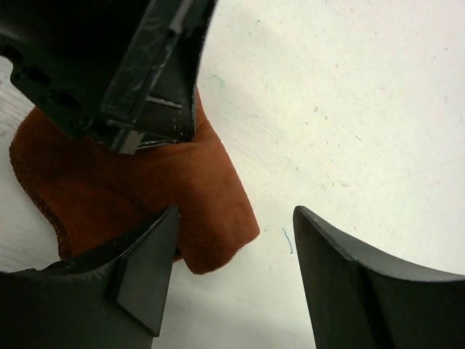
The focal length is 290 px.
The brown towel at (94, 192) is located 0.094 metres from the end effector's fingertips.
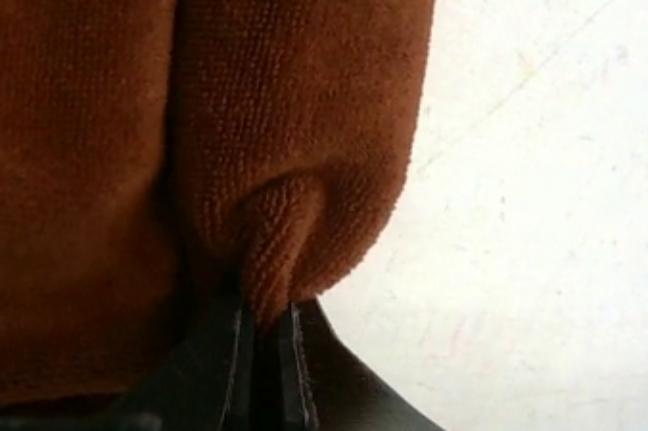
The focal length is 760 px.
The brown towel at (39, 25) is located 0.066 metres from the end effector's fingertips.
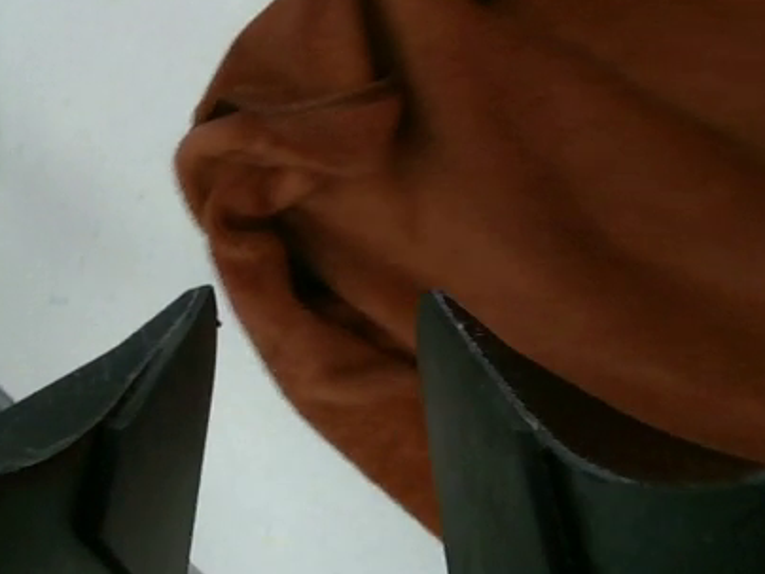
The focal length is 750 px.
The brown towel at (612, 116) is located 0.118 metres from the end effector's fingertips.
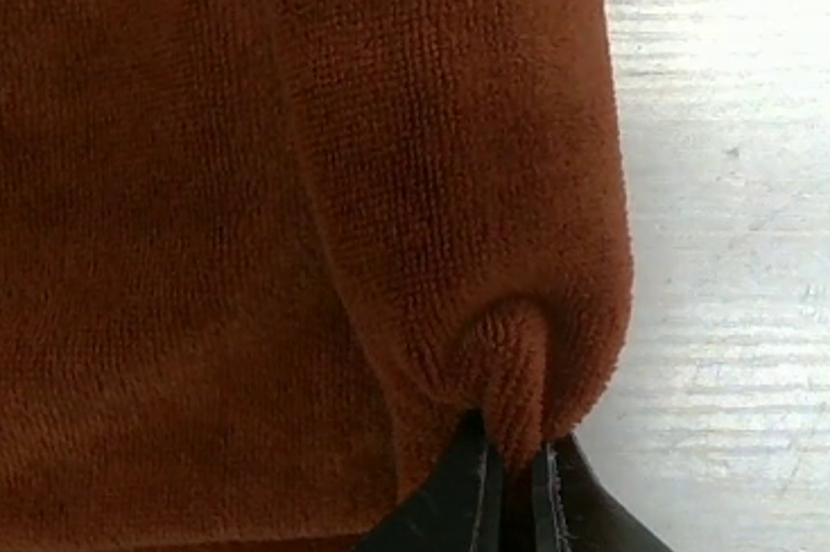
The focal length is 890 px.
The brown towel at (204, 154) is located 0.068 metres from the end effector's fingertips.
